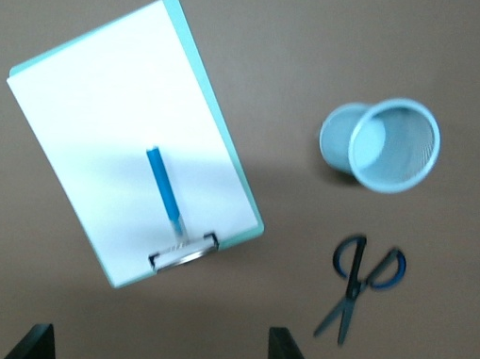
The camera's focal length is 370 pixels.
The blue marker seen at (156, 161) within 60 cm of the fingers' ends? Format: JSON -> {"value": true}
